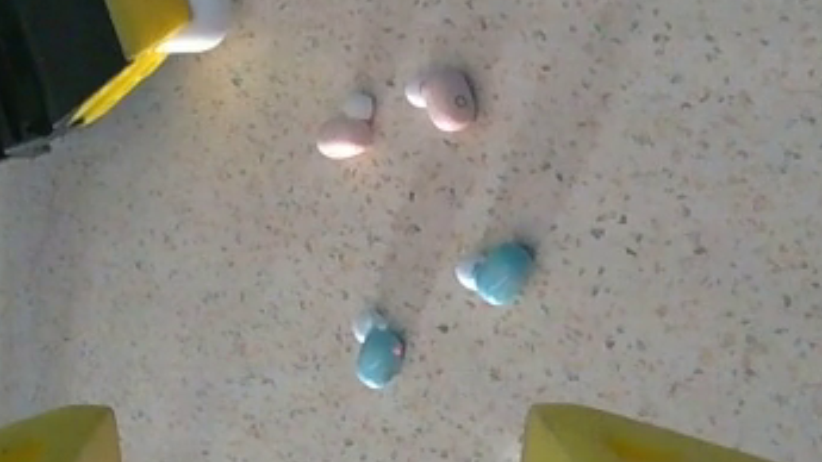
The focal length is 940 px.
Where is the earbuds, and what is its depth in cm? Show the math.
Position in the image: (444, 98)
Edges: (424, 72), (472, 121)
Size in the image = √((472 − 424)² + (121 − 72)²) = 69 px
Real size ≈ 2.4 cm
Distance from the camera = focal length × real size / size in the image = 940 × 2.4 / 69 = 32.7 cm
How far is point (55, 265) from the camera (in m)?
0.504
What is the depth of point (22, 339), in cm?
53.1
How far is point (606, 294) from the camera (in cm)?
29.1
